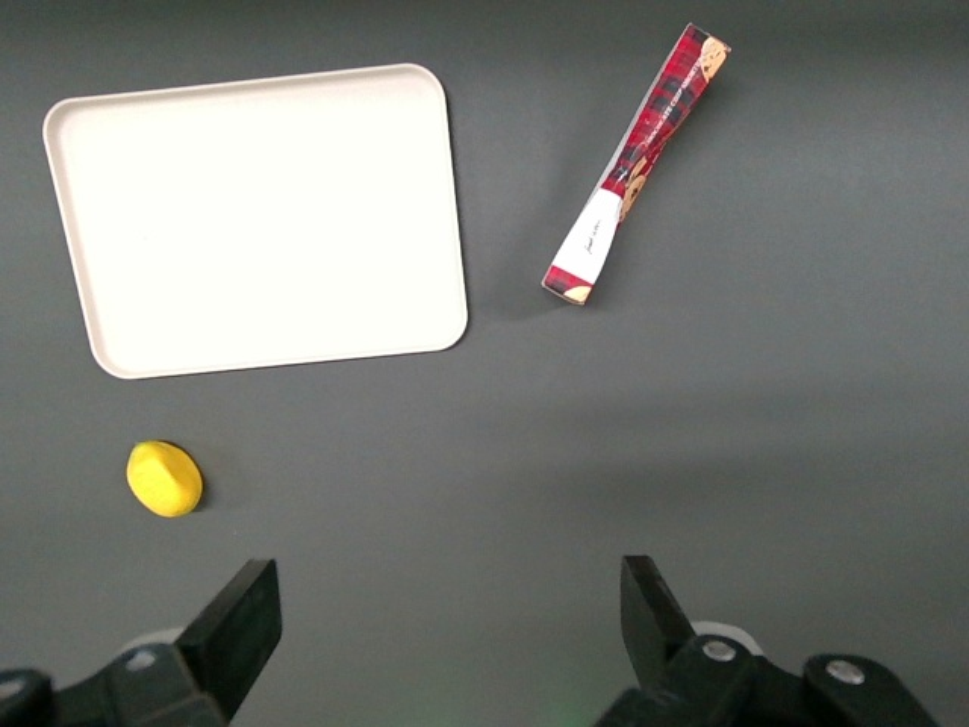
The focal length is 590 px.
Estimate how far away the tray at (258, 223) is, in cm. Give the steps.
Real size ≈ 38.7 cm
Opposite edges: (69, 243), (454, 203)
Size in the image = √((454 − 69)² + (243 − 203)²) = 387 px
Depth = focal length × real size / size in the image = 590 × 38.7 / 387 = 59.0 cm
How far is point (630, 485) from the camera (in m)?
0.62
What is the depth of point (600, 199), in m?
0.48
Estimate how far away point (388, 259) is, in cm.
58.0
